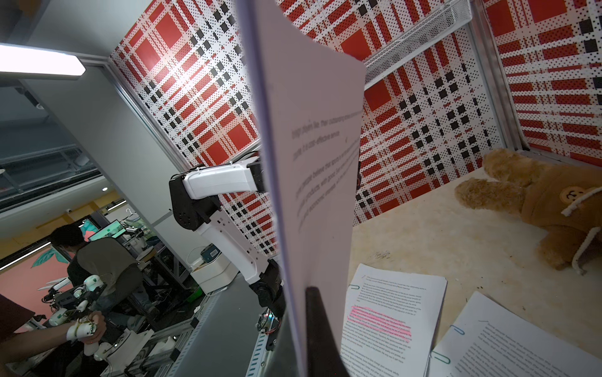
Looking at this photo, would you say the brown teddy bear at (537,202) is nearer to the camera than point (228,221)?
Yes.
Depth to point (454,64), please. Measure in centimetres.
I'd say 60.6 centimetres.
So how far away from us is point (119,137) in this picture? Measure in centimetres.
Estimated at 86.8 centimetres.
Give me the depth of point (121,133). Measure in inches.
Looks like 33.8 inches.
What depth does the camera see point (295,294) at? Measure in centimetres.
Its depth is about 6.6 centimetres.
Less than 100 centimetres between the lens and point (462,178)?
Yes.
